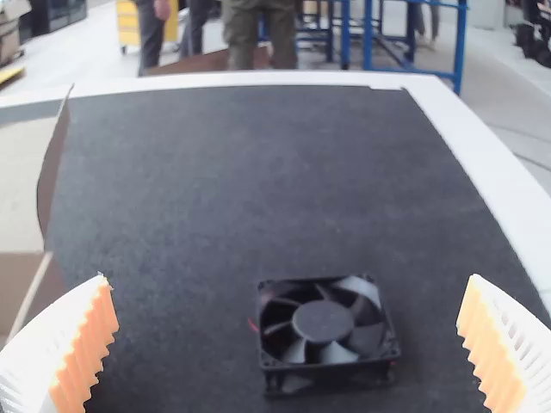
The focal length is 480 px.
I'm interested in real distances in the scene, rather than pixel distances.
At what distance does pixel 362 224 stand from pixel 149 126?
1.436 feet

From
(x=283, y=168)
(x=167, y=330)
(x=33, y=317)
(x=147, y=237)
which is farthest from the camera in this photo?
(x=283, y=168)

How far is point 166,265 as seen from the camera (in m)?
0.431

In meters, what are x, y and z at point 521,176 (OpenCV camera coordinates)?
(0.348, -0.058, 0.608)

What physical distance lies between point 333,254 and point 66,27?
8.256m

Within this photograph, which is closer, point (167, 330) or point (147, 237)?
point (167, 330)

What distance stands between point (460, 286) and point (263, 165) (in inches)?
12.33

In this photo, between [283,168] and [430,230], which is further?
[283,168]

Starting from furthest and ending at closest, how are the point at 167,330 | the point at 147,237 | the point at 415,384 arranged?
the point at 147,237, the point at 167,330, the point at 415,384

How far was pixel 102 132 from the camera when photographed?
2.449 feet

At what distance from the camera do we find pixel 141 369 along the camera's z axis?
1.052 ft

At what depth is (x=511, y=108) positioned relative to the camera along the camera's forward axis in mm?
3276

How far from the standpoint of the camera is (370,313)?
33.5cm

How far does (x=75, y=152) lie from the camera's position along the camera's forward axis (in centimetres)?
67.6

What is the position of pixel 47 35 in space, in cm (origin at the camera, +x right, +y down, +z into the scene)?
(-400.1, -309.9, 656.8)

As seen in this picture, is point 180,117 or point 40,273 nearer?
point 40,273

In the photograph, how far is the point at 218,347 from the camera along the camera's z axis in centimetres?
34.3

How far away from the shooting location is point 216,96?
0.891 meters

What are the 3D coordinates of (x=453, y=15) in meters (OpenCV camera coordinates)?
(2.489, -2.929, 5.898)

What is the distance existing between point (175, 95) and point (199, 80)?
0.123 m

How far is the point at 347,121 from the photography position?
761 mm

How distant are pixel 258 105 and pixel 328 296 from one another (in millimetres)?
559

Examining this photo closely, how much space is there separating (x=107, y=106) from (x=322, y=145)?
48.0 cm
